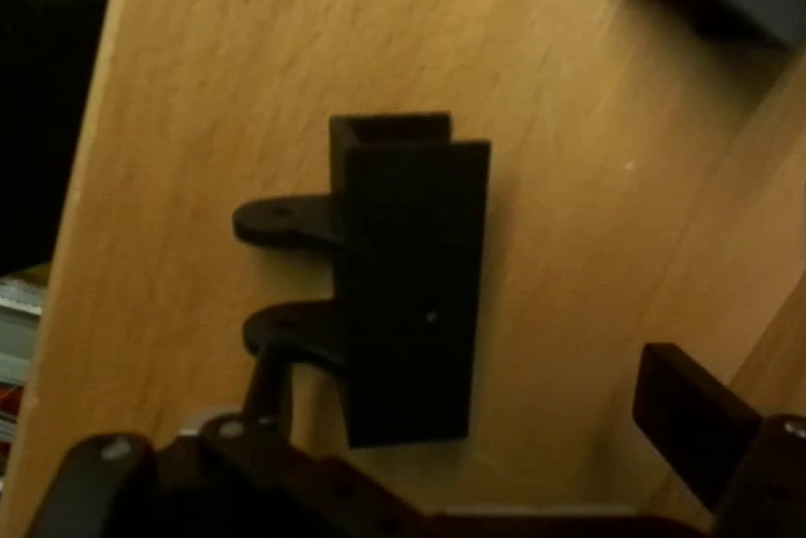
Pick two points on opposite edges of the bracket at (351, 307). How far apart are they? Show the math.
Actual span ≈ 7.3 cm
Edge pixels: (344, 413), (366, 116)
Span in the image = √((366 − 344)² + (413 − 116)²) = 298 px
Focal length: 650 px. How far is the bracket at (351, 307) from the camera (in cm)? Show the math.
Distance = focal length × actual span ÷ span in the image = 650 × 7.3 ÷ 298 = 15.9 cm
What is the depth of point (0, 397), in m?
1.196
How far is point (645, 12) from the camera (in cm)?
16.3
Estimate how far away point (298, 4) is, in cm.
15.3
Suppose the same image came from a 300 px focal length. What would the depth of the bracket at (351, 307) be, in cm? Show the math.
Distance = focal length × actual span ÷ span in the image = 300 × 7.3 ÷ 298 = 7.3 cm
